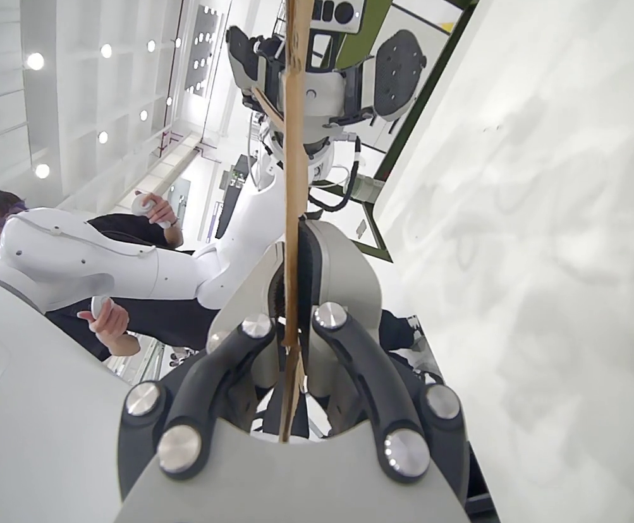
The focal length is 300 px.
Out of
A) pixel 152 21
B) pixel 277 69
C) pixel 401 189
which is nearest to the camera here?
pixel 277 69

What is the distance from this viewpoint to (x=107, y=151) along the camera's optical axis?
18.344 ft

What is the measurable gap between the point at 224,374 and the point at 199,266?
472mm

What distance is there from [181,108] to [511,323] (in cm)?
748.9

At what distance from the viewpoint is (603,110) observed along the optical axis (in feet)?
0.805

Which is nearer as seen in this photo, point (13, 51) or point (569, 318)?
point (569, 318)

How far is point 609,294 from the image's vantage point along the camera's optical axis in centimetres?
22.2

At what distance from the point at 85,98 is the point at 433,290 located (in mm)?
6699

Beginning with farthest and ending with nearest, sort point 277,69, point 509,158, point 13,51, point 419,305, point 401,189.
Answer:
1. point 13,51
2. point 401,189
3. point 419,305
4. point 509,158
5. point 277,69

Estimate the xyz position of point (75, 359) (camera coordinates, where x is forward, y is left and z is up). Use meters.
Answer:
(0.286, 0.242, -0.098)

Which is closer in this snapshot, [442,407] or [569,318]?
[442,407]

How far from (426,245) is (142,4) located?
774.3cm

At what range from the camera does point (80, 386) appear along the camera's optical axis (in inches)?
10.64

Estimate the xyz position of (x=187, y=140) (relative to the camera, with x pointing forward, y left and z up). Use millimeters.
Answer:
(6222, 2873, 2615)

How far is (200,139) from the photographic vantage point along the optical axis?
619.5 centimetres

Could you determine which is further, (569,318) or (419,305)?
(419,305)

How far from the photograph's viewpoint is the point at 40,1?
11.589ft

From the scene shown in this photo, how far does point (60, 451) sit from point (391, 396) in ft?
1.009

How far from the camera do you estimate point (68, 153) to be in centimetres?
479.1

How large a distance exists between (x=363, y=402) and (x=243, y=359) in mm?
31

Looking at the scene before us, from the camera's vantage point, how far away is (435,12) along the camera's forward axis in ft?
5.605

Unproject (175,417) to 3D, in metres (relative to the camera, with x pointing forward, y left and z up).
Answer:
(0.063, 0.030, -0.033)

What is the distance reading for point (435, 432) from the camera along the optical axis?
67 mm
